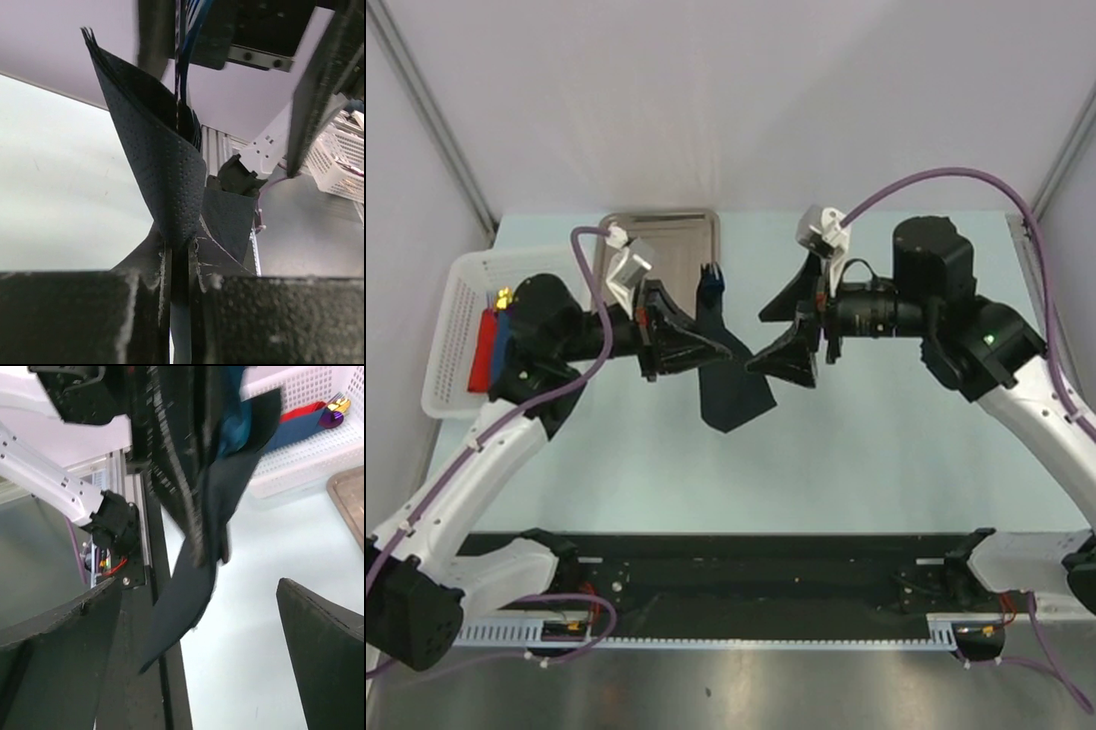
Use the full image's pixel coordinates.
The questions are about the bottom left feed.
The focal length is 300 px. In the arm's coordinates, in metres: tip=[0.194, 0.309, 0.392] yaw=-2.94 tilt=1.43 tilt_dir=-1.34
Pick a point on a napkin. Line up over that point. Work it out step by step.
Napkin: at (183, 602)
Where the gripper would land: (249, 681)
Error right in the image: about -0.019 m
Error up in the image: about 0.008 m
Image right, in the arm's axes = (cos(yaw), sin(yaw)) = (cos(-2.94), sin(-2.94)) = (-0.980, -0.200)
Image up, in the arm's axes = (-sin(yaw), cos(yaw)) = (0.200, -0.980)
Move = error right * image right + error up * image up = -0.019 * (-0.980, -0.200) + 0.008 * (0.200, -0.980) = (0.020, -0.004) m
Goal = tip + move = (0.194, 0.309) + (0.020, -0.004) = (0.214, 0.305) m
Length of the move = sqrt(0.020^2 + (-0.004)^2) = 0.02040 m
Already lined up (within 0.02 m)? 0.02040 >= 0.02, so no
